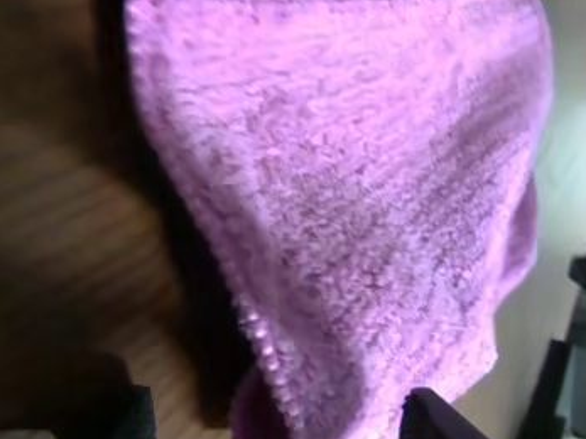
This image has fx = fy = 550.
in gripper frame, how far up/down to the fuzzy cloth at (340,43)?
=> You'd move 5.0 cm up.
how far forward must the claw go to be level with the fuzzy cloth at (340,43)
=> 7.7 cm forward.
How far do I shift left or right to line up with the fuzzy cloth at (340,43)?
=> 1.9 cm to the right, approximately.
